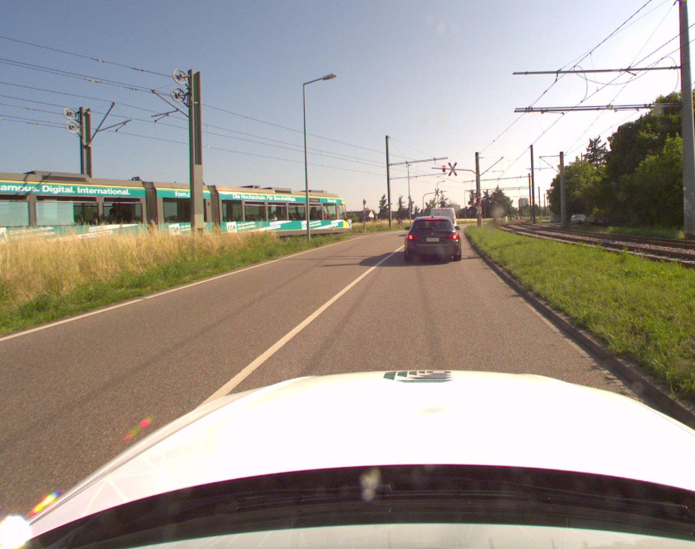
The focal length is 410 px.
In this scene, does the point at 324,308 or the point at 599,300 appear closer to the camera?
the point at 599,300

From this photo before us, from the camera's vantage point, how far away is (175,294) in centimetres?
922

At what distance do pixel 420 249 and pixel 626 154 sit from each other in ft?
115

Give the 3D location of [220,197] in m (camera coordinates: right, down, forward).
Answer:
(-6.92, -4.32, 24.10)

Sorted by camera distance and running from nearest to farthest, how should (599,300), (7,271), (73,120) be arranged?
(599,300), (7,271), (73,120)

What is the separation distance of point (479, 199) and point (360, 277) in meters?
31.6

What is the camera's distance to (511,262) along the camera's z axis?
34.1 ft

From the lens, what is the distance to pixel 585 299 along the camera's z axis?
565 cm

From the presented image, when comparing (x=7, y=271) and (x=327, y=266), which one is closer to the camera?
(x=7, y=271)

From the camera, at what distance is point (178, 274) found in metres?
11.6

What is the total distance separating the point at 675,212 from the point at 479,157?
1709 cm

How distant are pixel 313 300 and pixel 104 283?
17.6ft

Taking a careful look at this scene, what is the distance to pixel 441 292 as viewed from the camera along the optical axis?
312 inches

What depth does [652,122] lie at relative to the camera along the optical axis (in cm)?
3372

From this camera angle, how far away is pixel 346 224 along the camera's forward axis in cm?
3353

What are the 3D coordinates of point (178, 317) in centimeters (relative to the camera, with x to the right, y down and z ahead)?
(-252, 60, 698)

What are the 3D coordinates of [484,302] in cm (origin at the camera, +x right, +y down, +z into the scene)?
(234, 47, 687)

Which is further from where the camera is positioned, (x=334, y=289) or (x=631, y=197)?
(x=631, y=197)

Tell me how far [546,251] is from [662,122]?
120ft

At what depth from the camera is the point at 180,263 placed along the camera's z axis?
1215cm

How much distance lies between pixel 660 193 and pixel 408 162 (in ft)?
80.5

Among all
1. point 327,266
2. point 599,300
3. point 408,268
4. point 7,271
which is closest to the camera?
point 599,300

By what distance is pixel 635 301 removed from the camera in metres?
4.94
